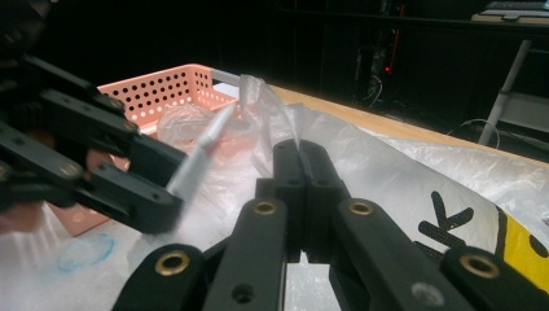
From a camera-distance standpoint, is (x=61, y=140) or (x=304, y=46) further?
(x=304, y=46)

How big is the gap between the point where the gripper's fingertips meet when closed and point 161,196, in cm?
6.1

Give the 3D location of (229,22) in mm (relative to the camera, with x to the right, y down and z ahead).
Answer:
(-224, -671, 1421)

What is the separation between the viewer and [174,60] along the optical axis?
1.309 meters

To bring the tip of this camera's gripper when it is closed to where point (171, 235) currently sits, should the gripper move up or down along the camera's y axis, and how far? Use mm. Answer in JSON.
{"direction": "down", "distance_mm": 31}

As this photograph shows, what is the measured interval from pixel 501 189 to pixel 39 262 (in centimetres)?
46.6

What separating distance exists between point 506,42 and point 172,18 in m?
1.500

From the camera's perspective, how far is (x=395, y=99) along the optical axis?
75.02 inches

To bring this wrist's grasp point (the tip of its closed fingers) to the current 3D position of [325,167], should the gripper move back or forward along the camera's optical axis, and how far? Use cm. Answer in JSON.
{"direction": "back", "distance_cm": 2.3}

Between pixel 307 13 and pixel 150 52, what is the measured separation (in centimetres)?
70.0

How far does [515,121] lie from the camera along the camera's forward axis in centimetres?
131.5

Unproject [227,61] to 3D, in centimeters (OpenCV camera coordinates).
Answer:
(-25.2, -50.5, 151.7)

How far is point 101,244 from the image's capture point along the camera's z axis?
275 millimetres

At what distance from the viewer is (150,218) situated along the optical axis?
125 mm

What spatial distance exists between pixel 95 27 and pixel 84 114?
110.8cm

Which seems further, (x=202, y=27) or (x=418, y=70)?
(x=418, y=70)

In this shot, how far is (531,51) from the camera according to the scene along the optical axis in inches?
46.94

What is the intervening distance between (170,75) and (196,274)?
1.629 feet

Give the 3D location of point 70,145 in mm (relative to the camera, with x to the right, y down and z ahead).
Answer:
(-117, -5, 161)

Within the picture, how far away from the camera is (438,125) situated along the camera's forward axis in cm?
167.2

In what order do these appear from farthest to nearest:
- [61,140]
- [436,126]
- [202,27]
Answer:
[436,126] > [202,27] > [61,140]

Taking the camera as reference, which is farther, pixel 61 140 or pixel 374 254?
pixel 61 140

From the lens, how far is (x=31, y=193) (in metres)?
0.111

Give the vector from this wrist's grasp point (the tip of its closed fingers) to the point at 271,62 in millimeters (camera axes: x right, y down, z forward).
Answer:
(-24, -502, 1398)

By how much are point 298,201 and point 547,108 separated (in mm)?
1650

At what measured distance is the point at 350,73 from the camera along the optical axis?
1653 millimetres

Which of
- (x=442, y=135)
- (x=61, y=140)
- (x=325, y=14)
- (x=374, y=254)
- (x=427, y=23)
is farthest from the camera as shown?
(x=325, y=14)
